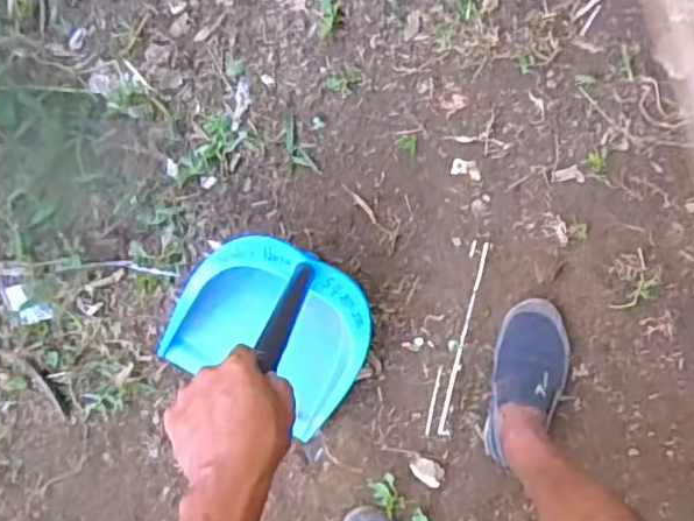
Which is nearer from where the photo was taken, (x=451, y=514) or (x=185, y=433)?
(x=185, y=433)

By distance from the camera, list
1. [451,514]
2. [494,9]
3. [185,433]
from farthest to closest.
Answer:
[451,514], [494,9], [185,433]

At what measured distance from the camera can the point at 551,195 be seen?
3.498 feet

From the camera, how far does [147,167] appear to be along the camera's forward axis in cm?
108.0

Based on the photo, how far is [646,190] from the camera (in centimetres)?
105.2

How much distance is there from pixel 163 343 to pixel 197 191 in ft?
0.807

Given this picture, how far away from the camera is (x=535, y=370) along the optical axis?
1066 millimetres

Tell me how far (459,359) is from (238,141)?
496mm

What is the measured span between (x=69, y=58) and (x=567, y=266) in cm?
85.0

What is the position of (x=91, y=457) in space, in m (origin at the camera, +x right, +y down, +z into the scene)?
(-0.419, 0.321, 1.127)

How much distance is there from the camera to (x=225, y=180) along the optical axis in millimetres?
1086

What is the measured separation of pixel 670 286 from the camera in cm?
106.4

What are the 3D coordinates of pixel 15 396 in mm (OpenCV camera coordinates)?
(-549, 225, 1136)

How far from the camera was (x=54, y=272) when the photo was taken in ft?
3.578

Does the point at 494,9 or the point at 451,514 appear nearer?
the point at 494,9

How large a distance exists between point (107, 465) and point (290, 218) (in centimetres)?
50.6

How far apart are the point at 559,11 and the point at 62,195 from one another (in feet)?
2.706

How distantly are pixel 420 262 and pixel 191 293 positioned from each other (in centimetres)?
36.3

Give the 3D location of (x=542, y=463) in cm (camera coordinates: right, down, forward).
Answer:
(25.9, 26.8, 91.4)

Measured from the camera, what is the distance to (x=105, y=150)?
107.2 centimetres

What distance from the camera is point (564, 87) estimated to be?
3.410ft

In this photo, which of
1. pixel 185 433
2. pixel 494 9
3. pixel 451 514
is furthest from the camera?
pixel 451 514
